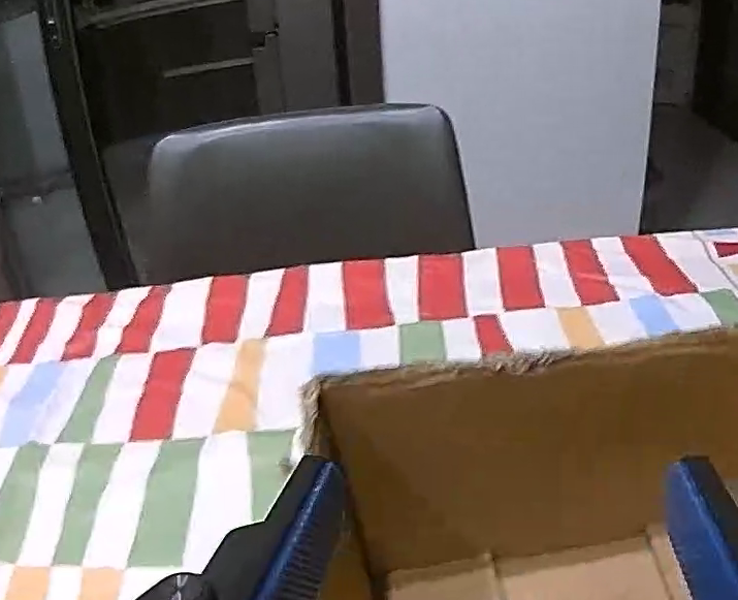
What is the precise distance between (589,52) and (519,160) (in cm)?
29.5

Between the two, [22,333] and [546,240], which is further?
[546,240]

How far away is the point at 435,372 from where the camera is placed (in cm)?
25.4

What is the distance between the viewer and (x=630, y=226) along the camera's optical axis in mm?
1475

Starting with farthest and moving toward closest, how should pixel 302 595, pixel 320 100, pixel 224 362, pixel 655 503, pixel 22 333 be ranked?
pixel 320 100 > pixel 22 333 > pixel 224 362 > pixel 655 503 > pixel 302 595

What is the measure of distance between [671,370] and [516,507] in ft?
0.35

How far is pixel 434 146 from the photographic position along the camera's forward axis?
707mm

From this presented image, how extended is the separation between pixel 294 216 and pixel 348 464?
482 mm

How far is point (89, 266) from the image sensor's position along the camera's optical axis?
171.1 centimetres

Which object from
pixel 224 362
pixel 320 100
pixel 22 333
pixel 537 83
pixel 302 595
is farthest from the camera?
pixel 320 100

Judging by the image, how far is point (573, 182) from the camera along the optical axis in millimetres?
1410

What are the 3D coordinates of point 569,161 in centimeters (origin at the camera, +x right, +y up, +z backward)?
(45.1, 32.1, -138.0)

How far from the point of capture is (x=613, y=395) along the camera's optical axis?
0.26 metres

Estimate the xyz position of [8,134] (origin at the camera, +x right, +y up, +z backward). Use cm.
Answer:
(-98.8, 42.7, -146.8)

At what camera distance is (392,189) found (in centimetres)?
71.7

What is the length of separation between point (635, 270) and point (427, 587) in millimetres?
385

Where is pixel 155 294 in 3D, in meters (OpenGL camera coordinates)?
(-0.222, 0.005, -0.630)

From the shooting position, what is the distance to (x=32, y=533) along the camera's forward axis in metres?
0.39

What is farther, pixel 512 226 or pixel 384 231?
pixel 512 226

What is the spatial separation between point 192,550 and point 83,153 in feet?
4.49

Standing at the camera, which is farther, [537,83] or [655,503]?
[537,83]

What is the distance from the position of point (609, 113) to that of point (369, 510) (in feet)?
4.14

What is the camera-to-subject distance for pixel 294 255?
0.73 metres
